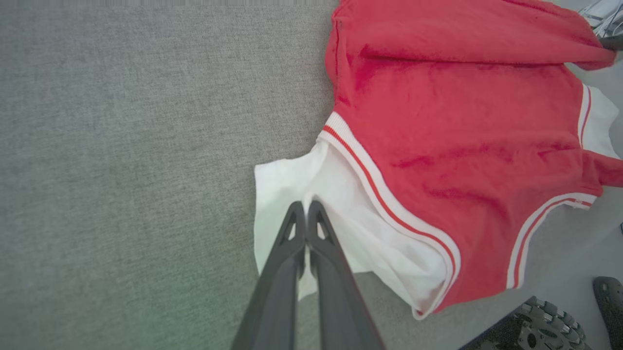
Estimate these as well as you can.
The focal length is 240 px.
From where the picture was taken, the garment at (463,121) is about 181 millimeters away.
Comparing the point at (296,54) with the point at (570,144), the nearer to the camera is the point at (296,54).
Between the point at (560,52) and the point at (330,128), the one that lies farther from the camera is the point at (560,52).
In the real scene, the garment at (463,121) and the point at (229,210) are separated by 179 millimeters, point to point.
